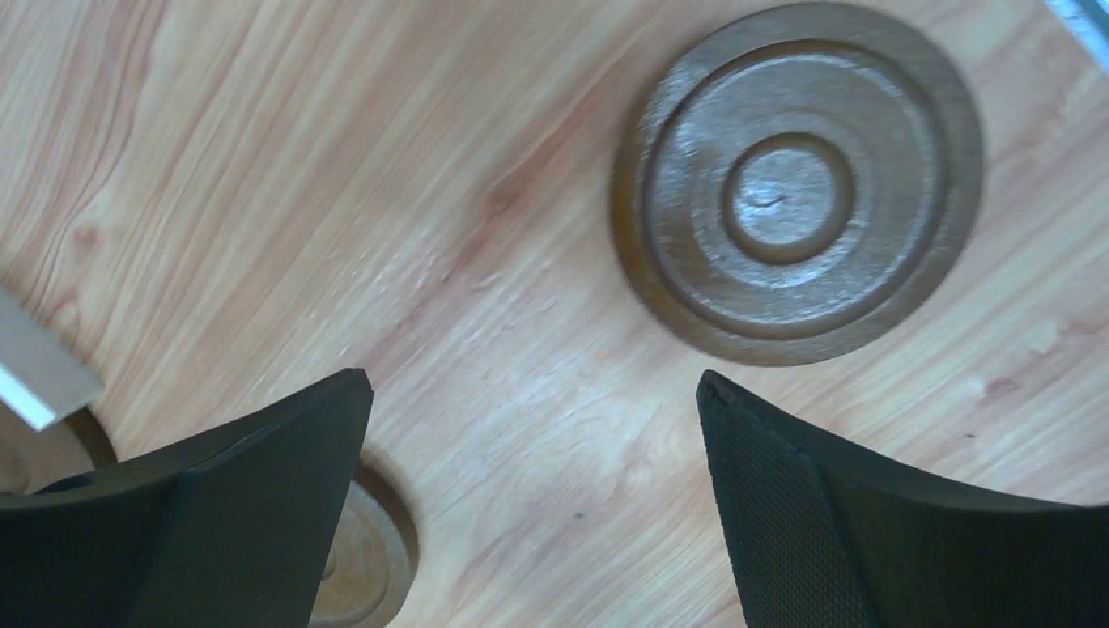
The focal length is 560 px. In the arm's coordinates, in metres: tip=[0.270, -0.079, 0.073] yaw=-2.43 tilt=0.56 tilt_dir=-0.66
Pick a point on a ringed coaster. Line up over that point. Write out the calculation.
Ringed coaster: at (798, 175)
Going straight down, the gripper lands at: (553, 317)
Offset right in the image: about 0.076 m
Offset up in the image: about 0.052 m
Image right, in the arm's axes = (cos(yaw), sin(yaw)) = (cos(-2.43), sin(-2.43)) = (-0.757, -0.653)
Image up, in the arm's axes = (-sin(yaw), cos(yaw)) = (0.653, -0.757)
Move = offset right * image right + offset up * image up = 0.076 * (-0.757, -0.653) + 0.052 * (0.653, -0.757) = (-0.024, -0.089) m
Target = tip + move = (0.270, -0.079) + (-0.024, -0.089) = (0.246, -0.168) m
Length of the move = sqrt((-0.024)^2 + (-0.089)^2) = 0.092 m
Lined up before the move (within 0.02 m)? 0.092 >= 0.02, so no
